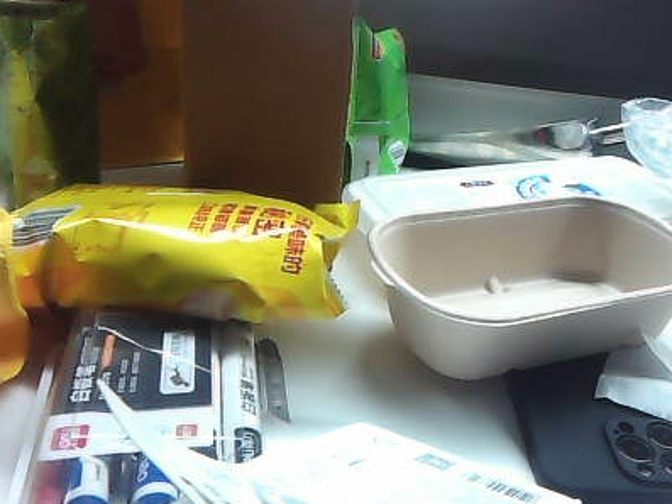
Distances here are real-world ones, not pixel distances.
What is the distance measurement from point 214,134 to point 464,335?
0.18 m

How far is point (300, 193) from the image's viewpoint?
0.45 meters

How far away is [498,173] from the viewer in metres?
0.56

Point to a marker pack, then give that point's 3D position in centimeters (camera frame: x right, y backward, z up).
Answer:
(121, 481), at (-7.6, -28.4, -8.2)

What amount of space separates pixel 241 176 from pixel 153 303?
0.11m

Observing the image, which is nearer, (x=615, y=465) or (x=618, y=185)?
(x=615, y=465)

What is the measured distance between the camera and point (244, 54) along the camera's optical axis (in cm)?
41.3

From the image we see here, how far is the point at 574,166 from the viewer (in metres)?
0.58

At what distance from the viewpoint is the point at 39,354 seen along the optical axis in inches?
15.39

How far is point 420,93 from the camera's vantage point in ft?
2.33

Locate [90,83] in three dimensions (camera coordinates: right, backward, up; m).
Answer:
(-0.144, -0.468, 0.099)

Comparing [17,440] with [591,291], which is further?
[591,291]

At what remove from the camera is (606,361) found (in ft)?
1.30

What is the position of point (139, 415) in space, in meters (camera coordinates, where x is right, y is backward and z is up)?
(-0.076, -0.310, -0.064)

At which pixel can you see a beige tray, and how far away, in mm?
[535,278], 471 mm

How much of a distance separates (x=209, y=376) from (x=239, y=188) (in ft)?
0.48

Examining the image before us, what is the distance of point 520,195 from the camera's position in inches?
20.69

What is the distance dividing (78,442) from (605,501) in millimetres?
214

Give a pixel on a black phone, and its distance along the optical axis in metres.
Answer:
[611, 437], 0.347 metres

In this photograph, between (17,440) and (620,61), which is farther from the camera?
(620,61)
